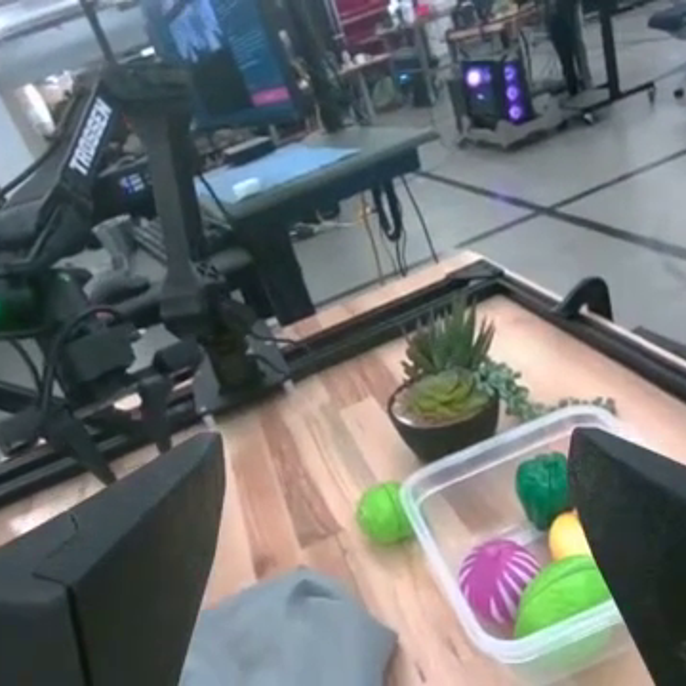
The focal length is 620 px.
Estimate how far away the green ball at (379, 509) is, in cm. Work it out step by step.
Real size ≈ 4.6 cm
Edges: (373, 487), (390, 544)
Size in pixels = √((390 - 373)² + (544 - 487)²) = 59 px
Depth = focal length · real size / size in pixels = 620 · 4.6 / 59 = 48.3 cm
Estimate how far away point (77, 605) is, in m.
0.059
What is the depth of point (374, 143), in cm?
124.6
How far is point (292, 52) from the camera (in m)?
0.979
